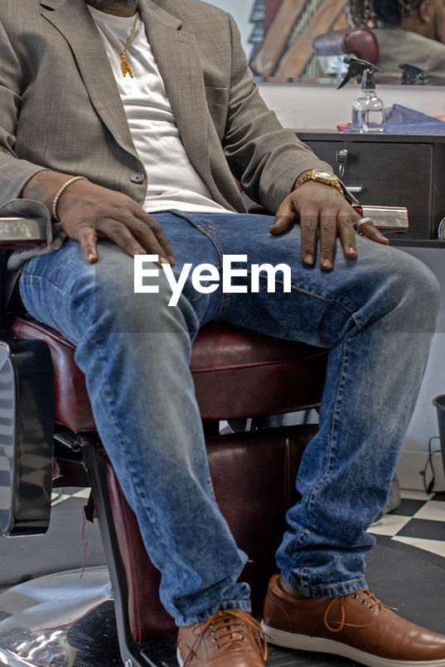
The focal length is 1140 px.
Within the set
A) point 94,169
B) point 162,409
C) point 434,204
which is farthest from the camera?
point 434,204

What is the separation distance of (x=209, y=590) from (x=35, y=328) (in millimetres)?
542

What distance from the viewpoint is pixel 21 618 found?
7.40 feet

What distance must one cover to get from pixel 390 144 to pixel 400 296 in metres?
1.10

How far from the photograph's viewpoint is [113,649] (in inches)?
84.1

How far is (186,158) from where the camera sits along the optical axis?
229 centimetres

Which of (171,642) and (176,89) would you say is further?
(176,89)

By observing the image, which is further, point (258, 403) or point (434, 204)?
point (434, 204)

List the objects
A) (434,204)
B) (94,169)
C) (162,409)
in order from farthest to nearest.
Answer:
1. (434,204)
2. (94,169)
3. (162,409)

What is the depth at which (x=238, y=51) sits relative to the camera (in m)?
2.49

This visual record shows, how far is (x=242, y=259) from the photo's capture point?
2.04 metres

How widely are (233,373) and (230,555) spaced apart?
33cm

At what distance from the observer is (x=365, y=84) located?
310 cm

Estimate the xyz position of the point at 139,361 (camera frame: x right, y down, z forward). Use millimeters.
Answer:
(-121, 40, 1668)

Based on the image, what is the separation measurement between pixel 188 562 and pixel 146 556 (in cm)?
17

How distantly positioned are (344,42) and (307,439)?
1.60 metres

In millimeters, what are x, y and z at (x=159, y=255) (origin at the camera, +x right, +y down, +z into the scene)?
(-100, -125, 1814)

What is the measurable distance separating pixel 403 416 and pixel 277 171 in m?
0.63

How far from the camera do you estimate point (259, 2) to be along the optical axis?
10.8 feet

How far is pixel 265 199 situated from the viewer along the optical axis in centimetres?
232

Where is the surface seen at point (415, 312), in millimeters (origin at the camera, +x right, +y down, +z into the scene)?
(318, -35, 1891)

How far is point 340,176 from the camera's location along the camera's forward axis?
9.66 ft
